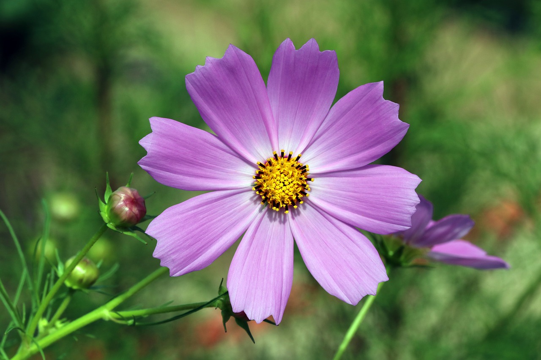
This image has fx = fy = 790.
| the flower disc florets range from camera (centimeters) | 21.8 |
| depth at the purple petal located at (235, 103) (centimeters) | 19.9 |
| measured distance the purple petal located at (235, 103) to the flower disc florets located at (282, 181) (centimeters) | 3.0 |
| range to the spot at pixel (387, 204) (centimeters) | 19.8 |
